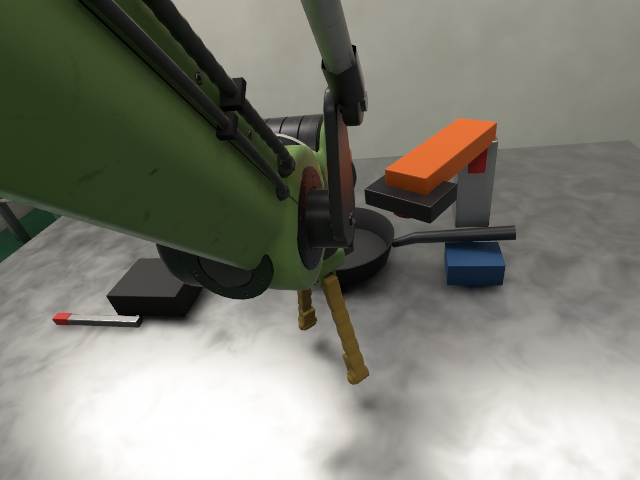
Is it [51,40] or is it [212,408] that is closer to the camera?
[51,40]

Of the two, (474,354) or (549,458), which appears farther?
(474,354)

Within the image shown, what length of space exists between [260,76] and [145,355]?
2169 millimetres

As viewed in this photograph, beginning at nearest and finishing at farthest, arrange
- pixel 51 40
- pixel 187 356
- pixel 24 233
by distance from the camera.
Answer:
pixel 51 40 < pixel 187 356 < pixel 24 233

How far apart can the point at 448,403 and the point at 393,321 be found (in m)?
0.139

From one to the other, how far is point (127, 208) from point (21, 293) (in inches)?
32.89

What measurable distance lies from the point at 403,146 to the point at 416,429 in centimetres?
225.9

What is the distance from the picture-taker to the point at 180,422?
0.476 metres

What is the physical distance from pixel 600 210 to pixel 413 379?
0.497m

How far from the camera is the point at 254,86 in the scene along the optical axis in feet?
7.977

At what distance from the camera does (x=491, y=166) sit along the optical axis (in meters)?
0.540

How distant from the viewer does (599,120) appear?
2193mm

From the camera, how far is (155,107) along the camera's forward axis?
0.354 ft

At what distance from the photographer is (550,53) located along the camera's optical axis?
2045mm

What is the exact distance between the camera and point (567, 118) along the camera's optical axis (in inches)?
87.27

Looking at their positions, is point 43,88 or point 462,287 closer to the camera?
point 43,88

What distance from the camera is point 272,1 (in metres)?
2.135

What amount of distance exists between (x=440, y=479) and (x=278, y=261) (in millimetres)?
309

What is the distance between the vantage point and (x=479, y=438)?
16.01 inches

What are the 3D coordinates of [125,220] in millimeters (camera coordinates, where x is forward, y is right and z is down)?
(125, -63, -6)

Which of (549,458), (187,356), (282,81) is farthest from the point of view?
(282,81)

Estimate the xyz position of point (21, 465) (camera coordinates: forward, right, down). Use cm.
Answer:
(46.2, -35.8, 27.0)

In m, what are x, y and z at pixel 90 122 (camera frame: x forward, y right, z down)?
(0.093, -0.055, -0.028)
